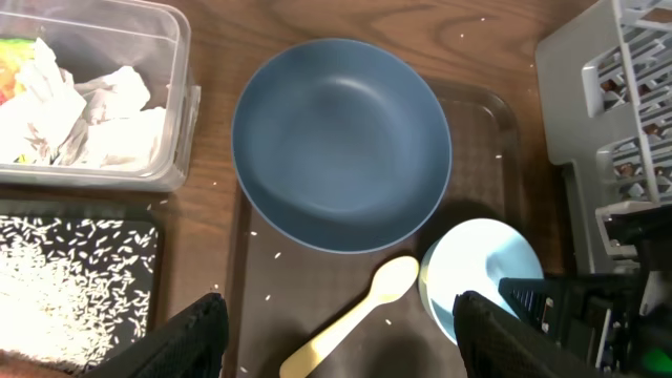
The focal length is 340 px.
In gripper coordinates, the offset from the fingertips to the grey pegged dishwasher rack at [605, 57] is 27.6 cm right, 4.1 cm up and 30.5 cm forward.
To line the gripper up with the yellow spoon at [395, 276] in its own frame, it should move 5.5 cm right and 14.9 cm down.
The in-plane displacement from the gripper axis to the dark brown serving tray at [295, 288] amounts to 4.0 cm left and 14.9 cm down.
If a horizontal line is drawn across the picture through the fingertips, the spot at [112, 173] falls above it.
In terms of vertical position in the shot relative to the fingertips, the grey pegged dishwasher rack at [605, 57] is further up.
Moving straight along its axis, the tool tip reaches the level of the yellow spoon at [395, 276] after 19.0 cm.
